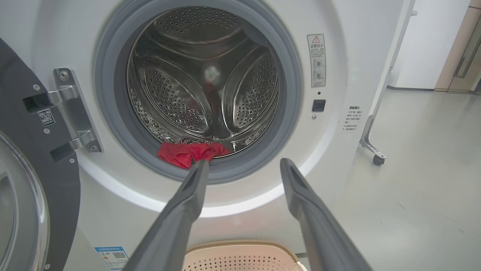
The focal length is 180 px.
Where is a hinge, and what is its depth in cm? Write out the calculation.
Location: (65, 97)
Edges: (55, 69), (83, 146)
Size in the image = √((83 − 55)² + (146 − 69)²) = 82 px
True size ≈ 12.0 cm
Depth = focal length × true size ÷ size in the image = 180 × 12.0 ÷ 82 = 26.3 cm
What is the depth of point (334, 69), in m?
0.29
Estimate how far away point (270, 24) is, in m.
0.27
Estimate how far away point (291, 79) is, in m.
0.29
